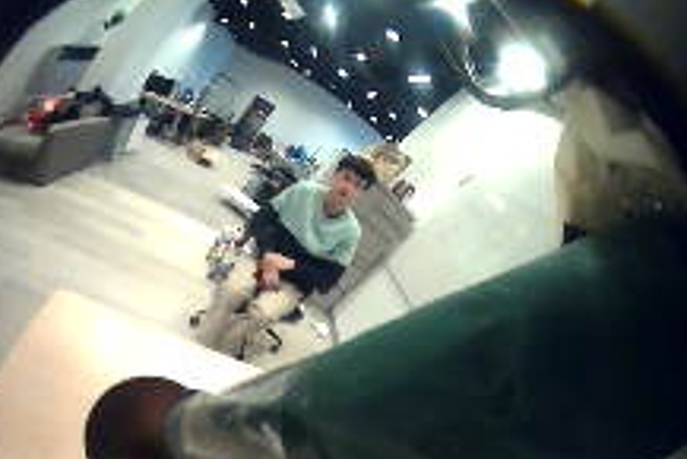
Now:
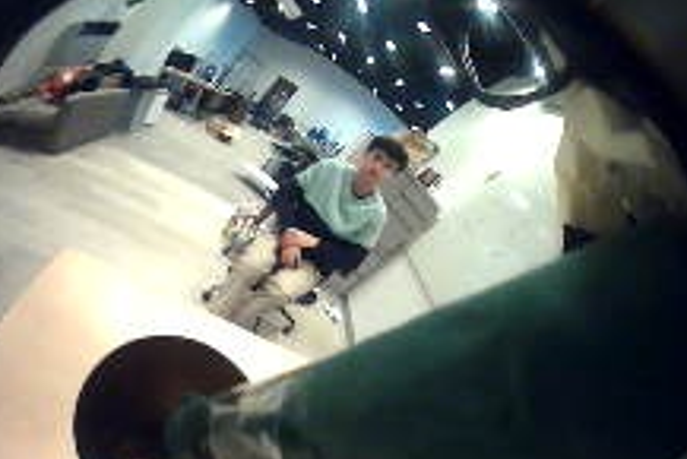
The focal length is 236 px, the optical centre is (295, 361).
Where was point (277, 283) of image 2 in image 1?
[258, 305]
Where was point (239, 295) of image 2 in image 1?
[223, 320]
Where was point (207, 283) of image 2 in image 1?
[194, 308]
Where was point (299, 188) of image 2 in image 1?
[274, 212]
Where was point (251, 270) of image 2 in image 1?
[234, 294]
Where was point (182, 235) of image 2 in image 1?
[167, 263]
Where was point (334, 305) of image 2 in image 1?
[319, 320]
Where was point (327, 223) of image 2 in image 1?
[302, 244]
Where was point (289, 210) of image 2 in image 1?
[266, 234]
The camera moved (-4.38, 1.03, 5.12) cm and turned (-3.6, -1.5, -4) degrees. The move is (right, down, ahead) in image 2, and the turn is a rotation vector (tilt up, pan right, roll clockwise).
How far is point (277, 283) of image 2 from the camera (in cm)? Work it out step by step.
Match in image 1: (258, 305)
Lens distortion: small
With the camera's turn undone = (258, 305) rotated by (3.6, 1.5, 4) degrees = (268, 287)
Disparity in x = 268 - 277 = -9 px, too small to triangulate
Depth ≈ 105.9 cm
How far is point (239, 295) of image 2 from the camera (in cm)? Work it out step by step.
Match in image 1: (223, 320)
Lens distortion: small
With the camera's turn undone = (223, 320) rotated by (3.6, 1.5, 4) degrees = (232, 300)
Disparity in x = 232 - 239 = -7 px, too small to triangulate
Depth ≈ 107.4 cm
